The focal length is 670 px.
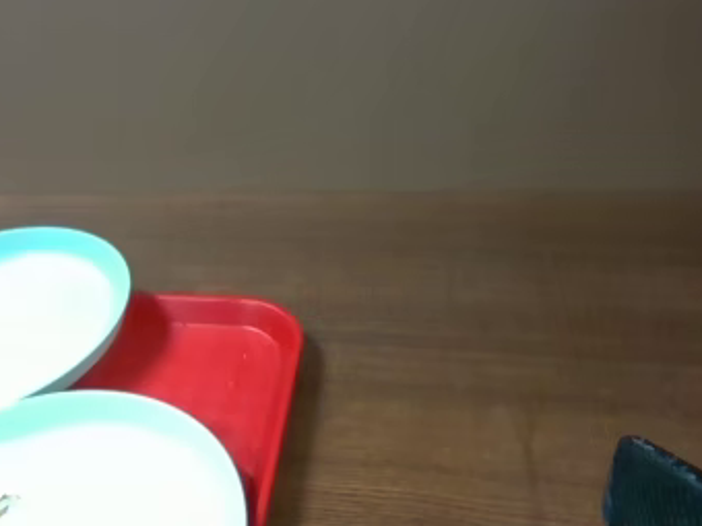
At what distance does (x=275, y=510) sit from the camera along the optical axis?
31.6 cm

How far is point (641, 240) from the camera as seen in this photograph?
0.541 metres

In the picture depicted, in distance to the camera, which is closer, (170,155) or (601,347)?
(601,347)

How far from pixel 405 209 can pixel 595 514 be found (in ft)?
1.077

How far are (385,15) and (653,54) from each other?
219mm

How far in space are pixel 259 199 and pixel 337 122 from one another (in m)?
0.102

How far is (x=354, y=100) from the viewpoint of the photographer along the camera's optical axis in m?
0.579

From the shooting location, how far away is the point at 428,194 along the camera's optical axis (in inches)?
24.49

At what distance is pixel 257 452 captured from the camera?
34.4cm

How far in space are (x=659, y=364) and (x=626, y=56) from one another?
10.77 inches

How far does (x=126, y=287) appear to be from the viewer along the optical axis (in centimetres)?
42.8

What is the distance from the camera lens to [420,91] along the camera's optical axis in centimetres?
57.5

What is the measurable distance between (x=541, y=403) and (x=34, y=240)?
36.9cm

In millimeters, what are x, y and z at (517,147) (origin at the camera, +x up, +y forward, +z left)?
(102, 599, -144)

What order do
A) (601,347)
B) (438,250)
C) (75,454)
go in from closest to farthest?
(75,454) < (601,347) < (438,250)

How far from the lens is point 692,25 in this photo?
21.41 inches

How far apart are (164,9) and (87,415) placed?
1.164ft

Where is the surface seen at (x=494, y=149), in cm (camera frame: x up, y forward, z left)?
(10.1, 60.0, -12.5)

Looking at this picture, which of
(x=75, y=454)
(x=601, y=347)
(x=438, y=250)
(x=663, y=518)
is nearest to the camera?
(x=663, y=518)

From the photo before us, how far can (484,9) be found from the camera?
0.539m

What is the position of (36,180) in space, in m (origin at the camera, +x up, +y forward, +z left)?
(0.081, 0.626, 0.309)

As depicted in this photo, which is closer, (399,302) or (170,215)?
(399,302)

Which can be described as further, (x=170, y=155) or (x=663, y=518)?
(x=170, y=155)
